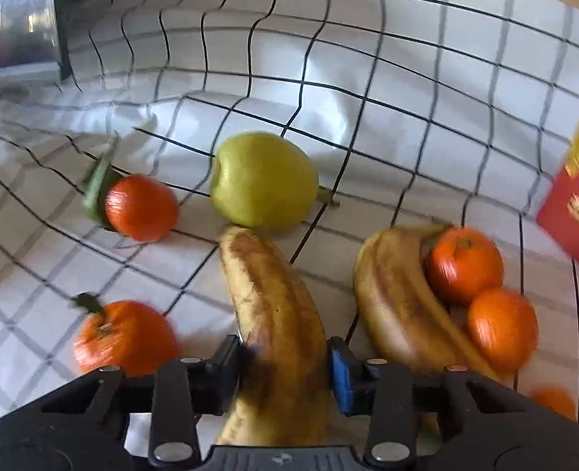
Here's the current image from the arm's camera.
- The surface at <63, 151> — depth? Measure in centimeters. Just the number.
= 27.0
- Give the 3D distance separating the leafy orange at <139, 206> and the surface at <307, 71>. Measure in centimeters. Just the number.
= 14.6
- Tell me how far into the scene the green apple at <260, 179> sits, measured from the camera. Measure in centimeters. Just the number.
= 19.9
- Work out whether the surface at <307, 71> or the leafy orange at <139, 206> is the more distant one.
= surface at <307, 71>
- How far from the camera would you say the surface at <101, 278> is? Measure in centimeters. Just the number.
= 20.9
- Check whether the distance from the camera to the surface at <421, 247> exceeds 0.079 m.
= yes
